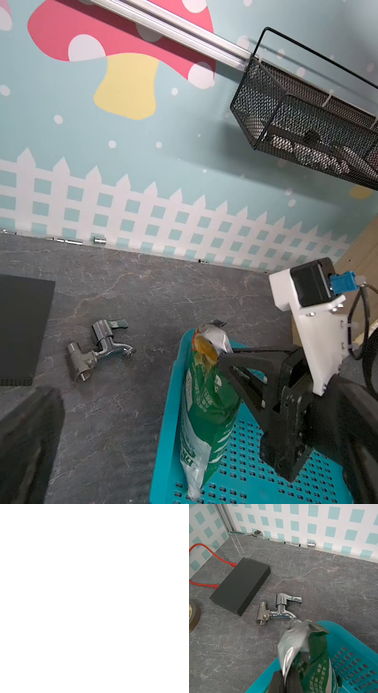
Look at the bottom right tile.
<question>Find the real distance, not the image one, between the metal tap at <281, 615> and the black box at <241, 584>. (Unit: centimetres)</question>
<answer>~14.4 centimetres</answer>
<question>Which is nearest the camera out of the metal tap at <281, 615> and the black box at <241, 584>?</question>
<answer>the metal tap</answer>
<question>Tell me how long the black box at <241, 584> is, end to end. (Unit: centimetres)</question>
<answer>~16.3 centimetres</answer>
